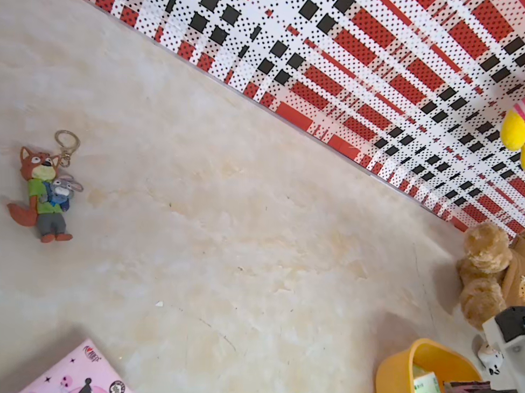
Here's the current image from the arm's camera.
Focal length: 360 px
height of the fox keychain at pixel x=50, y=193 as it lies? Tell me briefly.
Its top is 2.3 cm up.
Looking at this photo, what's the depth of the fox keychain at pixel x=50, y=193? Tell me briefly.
About 30.0 cm from the camera.
